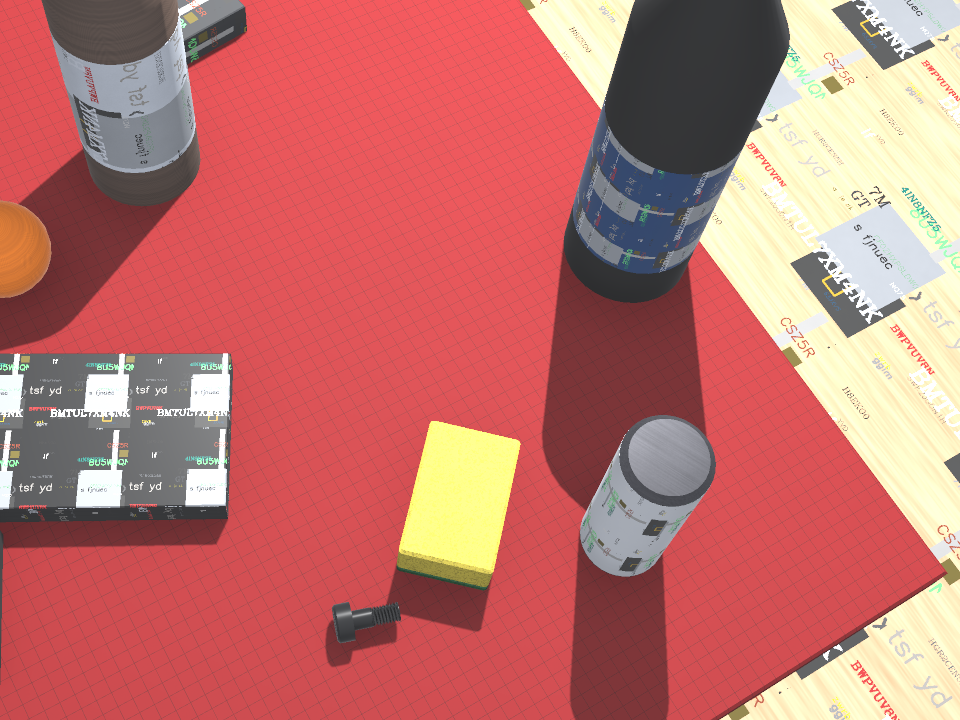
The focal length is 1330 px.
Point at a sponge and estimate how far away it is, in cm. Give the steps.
Pixel: (458, 506)
Opposite edges: (441, 580), (476, 430)
Span in the image = √((476 - 441)² + (580 - 430)²) = 154 px
Real span ≈ 9.3 cm
Distance from the camera = focal length × real span / span in the image = 1330 × 9.3 / 154 = 80.3 cm
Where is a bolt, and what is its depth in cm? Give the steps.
Pixel: (361, 619)
Opposite edges: (334, 624), (399, 611)
Span in the image = √((399 - 334)² + (624 - 611)²) = 66 px
Real span ≈ 3.9 cm
Distance from the camera = focal length × real span / span in the image = 1330 × 3.9 / 66 = 78.6 cm
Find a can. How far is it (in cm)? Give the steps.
Pixel: (647, 494)
Opposite edges: (605, 475), (687, 517)
Span in the image = √((687 - 605)² + (517 - 475)²) = 92 px
Real span ≈ 5.0 cm
Distance from the camera = focal length × real span / span in the image = 1330 × 5.0 / 92 = 72.3 cm
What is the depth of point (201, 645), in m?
0.776
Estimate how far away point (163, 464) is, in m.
0.798
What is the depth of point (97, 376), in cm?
81.9
